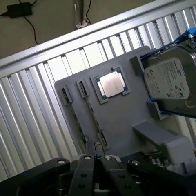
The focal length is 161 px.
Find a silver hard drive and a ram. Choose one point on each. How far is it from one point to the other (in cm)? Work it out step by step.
Silver hard drive: pixel (177, 81), depth: about 22.2 cm
Ram: pixel (91, 114), depth: about 32.6 cm
Offset in the image plane: about 12.4 cm
Depth offset = 32.6 - 22.2 = 10.4 cm
Distance = sqrt(offset in the image plane^2 + depth offset^2) = sqrt(12.4^2 + 10.4^2) = 16.2 cm
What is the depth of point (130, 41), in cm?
33.1
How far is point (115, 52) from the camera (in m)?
0.330
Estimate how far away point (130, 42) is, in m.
0.331
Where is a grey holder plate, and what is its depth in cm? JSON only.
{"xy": [129, 110], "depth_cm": 32.7}
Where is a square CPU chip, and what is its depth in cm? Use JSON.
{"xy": [112, 86], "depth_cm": 31.1}
